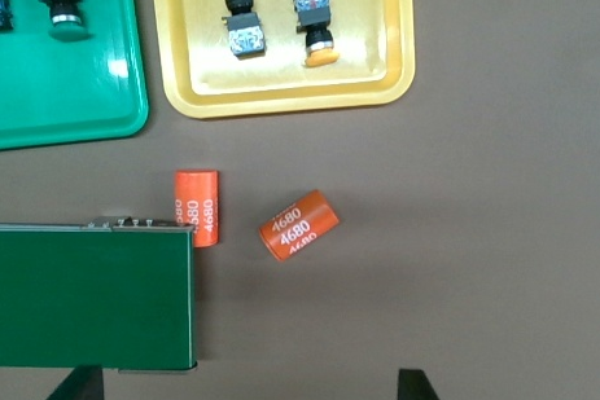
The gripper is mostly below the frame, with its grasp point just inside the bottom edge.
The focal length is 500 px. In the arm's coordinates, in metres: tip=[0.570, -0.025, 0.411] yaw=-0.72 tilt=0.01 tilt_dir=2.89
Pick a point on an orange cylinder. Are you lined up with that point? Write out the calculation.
Orange cylinder: at (309, 216)
Spot straight below the gripper: (278, 207)
Gap right in the image ~ 0.033 m
Gap up in the image ~ -0.006 m
Image right, in the arm's axes = (cos(yaw), sin(yaw)) = (cos(-0.72), sin(-0.72)) = (0.752, -0.659)
Image up, in the arm's axes = (-sin(yaw), cos(yaw)) = (0.659, 0.752)
Move = gap right * image right + gap up * image up = 0.033 * (0.752, -0.659) + (-0.006) * (0.659, 0.752) = (0.021, -0.026) m
New position = tip + move = (0.570, -0.025) + (0.021, -0.026) = (0.591, -0.051) m
Distance to move = sqrt(0.021**2 + (-0.026)**2) = 0.033 m
Lined up (within 0.02 m)? 0.033 >= 0.02, so no
